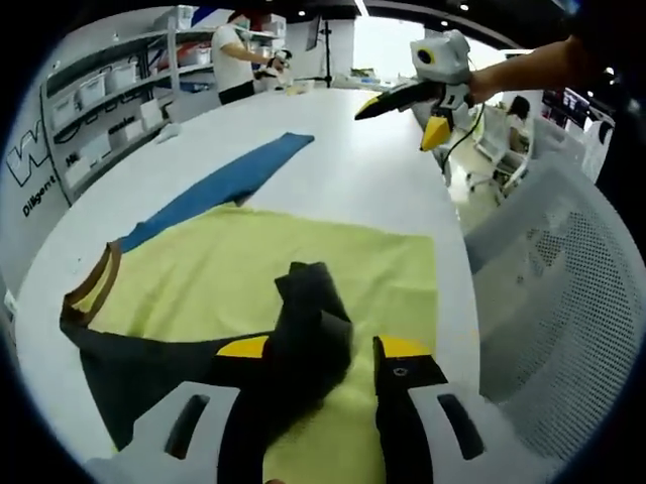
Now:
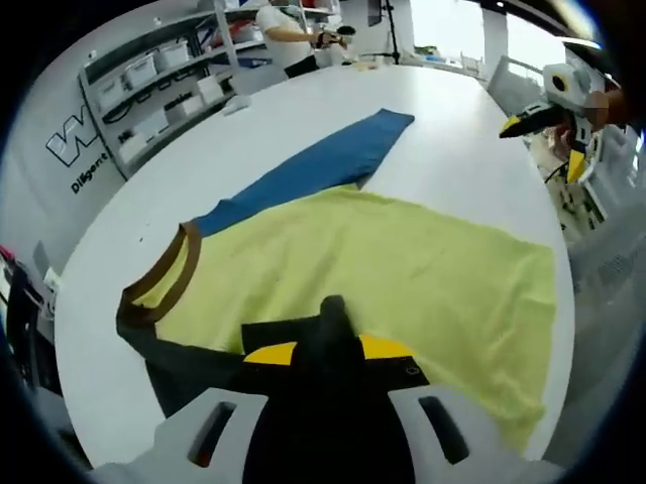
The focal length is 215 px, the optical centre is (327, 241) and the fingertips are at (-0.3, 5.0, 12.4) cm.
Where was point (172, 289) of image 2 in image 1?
[99, 295]
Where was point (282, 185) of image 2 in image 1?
[183, 207]
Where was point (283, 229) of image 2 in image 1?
[175, 244]
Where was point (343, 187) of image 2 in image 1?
[224, 205]
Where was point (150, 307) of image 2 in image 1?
[84, 311]
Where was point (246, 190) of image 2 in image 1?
[158, 213]
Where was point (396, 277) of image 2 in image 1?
[250, 275]
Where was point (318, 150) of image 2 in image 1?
[218, 175]
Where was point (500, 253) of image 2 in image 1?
[362, 247]
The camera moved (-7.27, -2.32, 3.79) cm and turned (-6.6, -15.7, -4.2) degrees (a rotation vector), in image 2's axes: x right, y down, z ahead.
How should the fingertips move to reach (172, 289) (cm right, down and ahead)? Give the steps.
Match in image 1: (99, 295)
Lens distortion: too large to triangulate
Depth by eye ≈ 17.9 cm
Right of the camera ≈ -16.4 cm
Down from the camera ≈ 5.1 cm
From the fingertips = (right, down, depth) - fingertips = (-16.4, 5.1, 17.9) - (-0.3, 5.0, 12.4) = (-16.1, 0.1, 5.5) cm
Between the fingers? no
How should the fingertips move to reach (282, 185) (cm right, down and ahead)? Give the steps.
Match in image 1: (183, 207)
Lens distortion: too large to triangulate
Depth by eye ≈ 26.1 cm
Right of the camera ≈ -5.7 cm
Down from the camera ≈ -7.1 cm
From the fingertips = (right, down, depth) - fingertips = (-5.7, -7.1, 26.1) - (-0.3, 5.0, 12.4) = (-5.4, -12.1, 13.7) cm
Between the fingers? no
